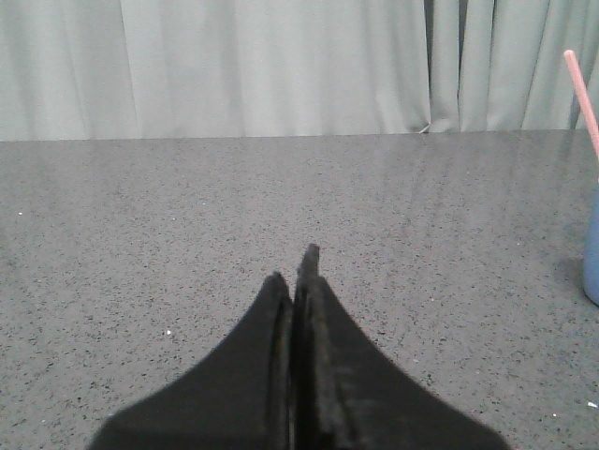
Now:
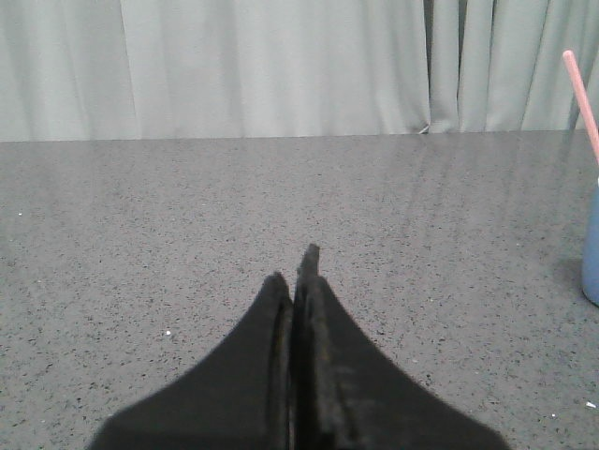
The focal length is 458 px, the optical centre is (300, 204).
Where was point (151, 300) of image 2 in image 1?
[151, 300]
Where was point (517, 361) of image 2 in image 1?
[518, 361]
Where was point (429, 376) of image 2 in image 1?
[429, 376]
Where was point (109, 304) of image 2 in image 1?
[109, 303]
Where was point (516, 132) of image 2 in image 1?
[516, 132]
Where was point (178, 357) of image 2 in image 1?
[178, 357]
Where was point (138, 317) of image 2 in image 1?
[139, 316]
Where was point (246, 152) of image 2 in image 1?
[246, 151]
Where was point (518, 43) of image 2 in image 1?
[519, 43]
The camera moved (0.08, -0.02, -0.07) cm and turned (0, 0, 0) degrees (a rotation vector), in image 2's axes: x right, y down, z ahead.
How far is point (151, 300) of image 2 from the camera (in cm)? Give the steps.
In image 1: (151, 300)
Lens distortion: small
Corrected for the turn = (151, 300) rotated by (0, 0, 0) degrees = (151, 300)
Shift in x = 151 - 151 = 0 px, too small to triangulate
Estimated depth: about 41.1 cm
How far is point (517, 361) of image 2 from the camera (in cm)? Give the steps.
In image 1: (518, 361)
Lens distortion: small
Corrected for the turn = (518, 361) rotated by (0, 0, 0) degrees = (518, 361)
Shift in x = 518 - 517 = 1 px, too small to triangulate
Estimated depth: about 34.5 cm
